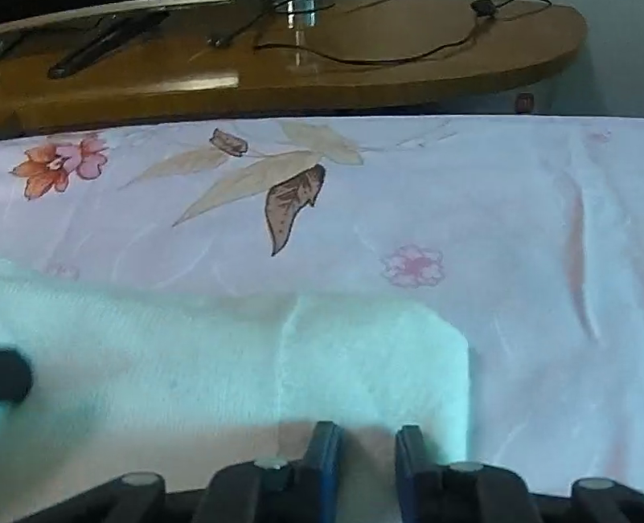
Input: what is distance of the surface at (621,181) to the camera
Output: 28.9 cm
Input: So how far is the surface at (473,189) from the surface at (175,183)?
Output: 14.9 cm
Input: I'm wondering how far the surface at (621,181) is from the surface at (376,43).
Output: 49.8 cm
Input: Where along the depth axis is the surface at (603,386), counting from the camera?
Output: 18.9 cm
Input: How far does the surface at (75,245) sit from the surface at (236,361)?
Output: 14.4 cm
